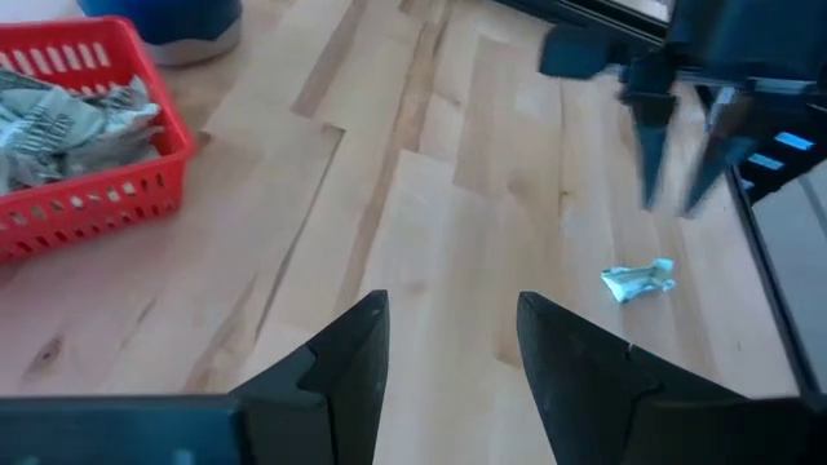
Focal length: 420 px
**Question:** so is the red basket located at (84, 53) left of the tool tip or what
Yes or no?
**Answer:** Yes

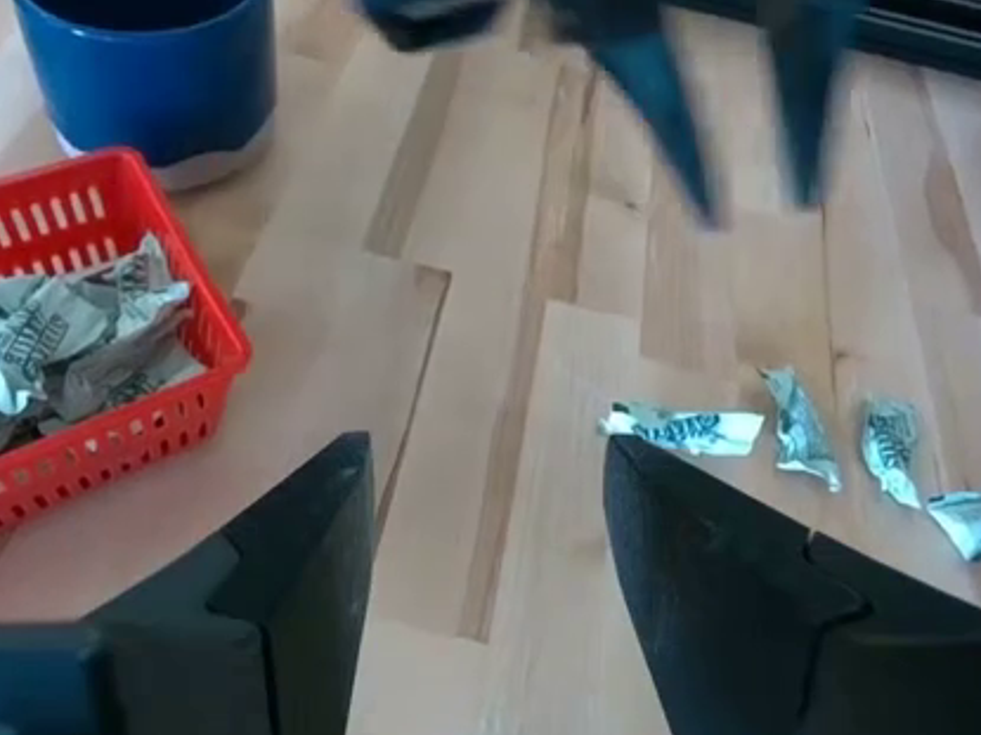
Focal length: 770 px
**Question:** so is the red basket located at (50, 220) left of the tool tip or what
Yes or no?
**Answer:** Yes

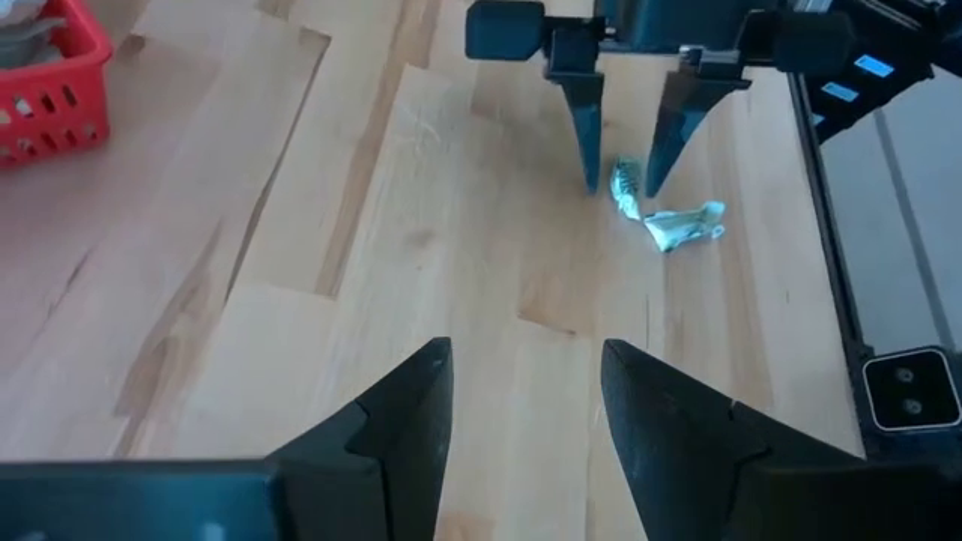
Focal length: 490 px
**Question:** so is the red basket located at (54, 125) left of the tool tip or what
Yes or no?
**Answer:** Yes

